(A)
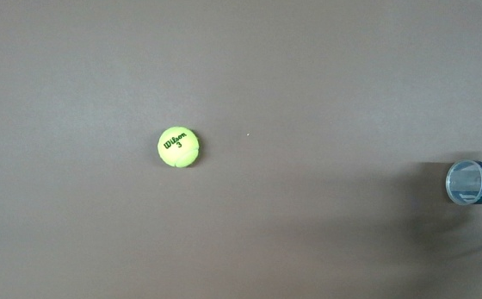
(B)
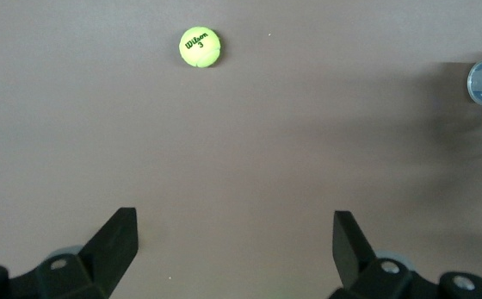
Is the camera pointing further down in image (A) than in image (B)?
no

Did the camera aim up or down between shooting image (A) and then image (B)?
down

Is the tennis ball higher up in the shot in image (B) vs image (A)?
yes

